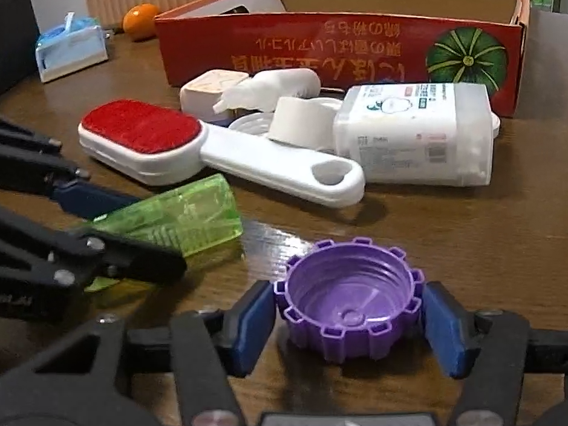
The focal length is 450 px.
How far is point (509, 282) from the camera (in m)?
0.183
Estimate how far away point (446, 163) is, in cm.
22.5
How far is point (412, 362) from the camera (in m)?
0.149
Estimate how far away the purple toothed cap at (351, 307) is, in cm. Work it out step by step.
Physical size: about 4.0 cm
Edge pixels: (345, 241), (357, 358)
Apparent size = sqrt((357 - 345)^2 + (358 - 241)^2) = 118 px
Distance = focal length * physical size / apparent size = 450 * 4.0 / 118 = 15.3 cm
